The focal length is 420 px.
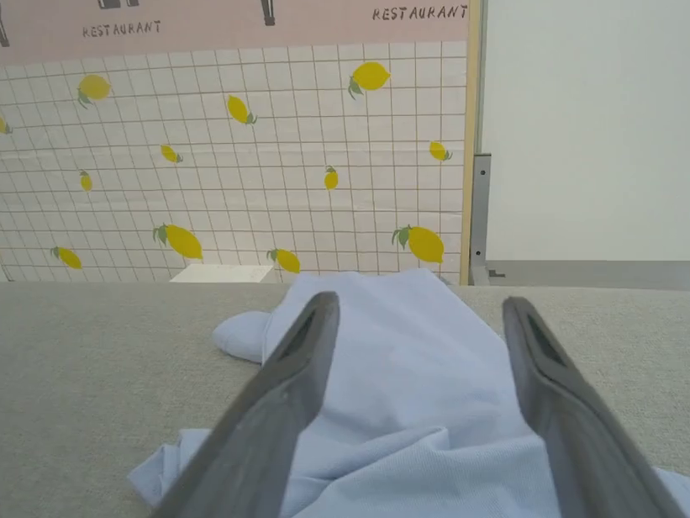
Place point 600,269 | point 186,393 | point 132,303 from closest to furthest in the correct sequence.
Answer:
1. point 186,393
2. point 132,303
3. point 600,269

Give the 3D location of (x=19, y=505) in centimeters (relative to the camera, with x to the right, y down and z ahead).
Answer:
(-17.8, 13.5, 24.0)

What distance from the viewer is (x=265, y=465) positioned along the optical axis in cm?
6.9

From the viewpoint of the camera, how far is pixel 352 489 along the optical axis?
7.93 inches

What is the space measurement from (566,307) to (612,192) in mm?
740

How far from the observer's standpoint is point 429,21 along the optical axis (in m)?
0.744

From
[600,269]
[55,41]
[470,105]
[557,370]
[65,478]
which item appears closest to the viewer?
[557,370]

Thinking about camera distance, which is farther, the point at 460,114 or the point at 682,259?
the point at 682,259

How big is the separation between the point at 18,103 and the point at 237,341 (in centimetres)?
101.0

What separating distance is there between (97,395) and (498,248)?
96.1 cm

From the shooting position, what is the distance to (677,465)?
0.698 ft

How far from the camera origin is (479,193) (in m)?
0.987

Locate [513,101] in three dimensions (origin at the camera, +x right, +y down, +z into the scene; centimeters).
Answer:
(38.5, -36.1, 90.3)

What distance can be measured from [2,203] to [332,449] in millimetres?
1273

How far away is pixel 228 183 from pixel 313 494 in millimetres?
854

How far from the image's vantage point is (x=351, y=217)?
943 millimetres

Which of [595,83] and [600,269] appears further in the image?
[600,269]

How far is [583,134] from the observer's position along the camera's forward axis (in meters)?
0.896

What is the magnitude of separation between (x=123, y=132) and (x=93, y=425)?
2.802 ft

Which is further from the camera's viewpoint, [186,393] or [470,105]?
[470,105]

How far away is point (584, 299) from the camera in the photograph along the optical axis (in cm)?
38.8

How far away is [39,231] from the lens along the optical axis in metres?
1.162

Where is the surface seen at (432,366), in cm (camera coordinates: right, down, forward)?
(6.3, 7.7, 28.9)
